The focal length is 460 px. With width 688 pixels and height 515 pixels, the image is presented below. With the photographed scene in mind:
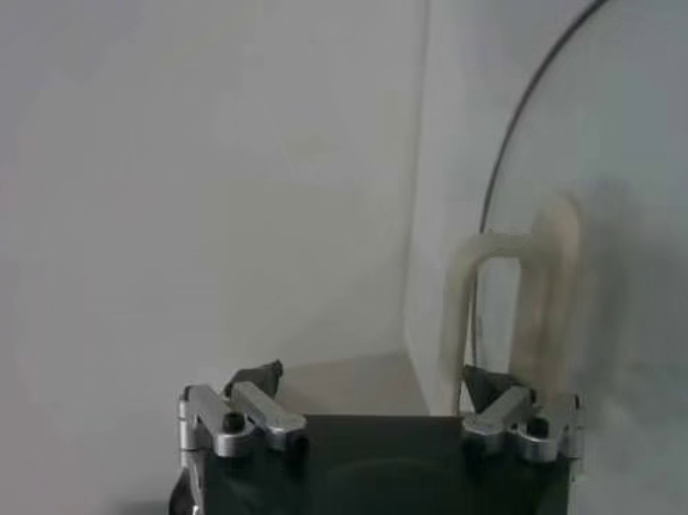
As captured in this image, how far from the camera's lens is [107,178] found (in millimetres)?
554

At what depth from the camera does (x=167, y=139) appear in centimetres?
54.2

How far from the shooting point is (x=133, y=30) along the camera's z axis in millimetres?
503

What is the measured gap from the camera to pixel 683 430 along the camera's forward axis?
0.505ft

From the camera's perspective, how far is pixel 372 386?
2.172 feet

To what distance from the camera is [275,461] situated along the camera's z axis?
14.5cm

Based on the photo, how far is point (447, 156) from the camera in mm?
431

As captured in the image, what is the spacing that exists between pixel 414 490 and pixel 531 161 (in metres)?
0.198

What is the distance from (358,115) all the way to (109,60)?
281 millimetres

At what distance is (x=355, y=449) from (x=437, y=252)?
331mm

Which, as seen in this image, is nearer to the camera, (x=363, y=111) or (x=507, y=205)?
(x=507, y=205)

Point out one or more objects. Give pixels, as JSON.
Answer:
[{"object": "handle", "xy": [507, 315]}]

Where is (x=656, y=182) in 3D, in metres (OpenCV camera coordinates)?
(0.116, -0.028, 0.167)

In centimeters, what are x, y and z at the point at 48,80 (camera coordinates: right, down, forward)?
(-32.7, -19.6, 51.5)

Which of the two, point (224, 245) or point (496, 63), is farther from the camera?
point (224, 245)

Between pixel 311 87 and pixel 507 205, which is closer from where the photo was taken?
pixel 507 205

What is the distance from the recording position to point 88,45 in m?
0.506

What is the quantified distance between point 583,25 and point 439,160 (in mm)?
247
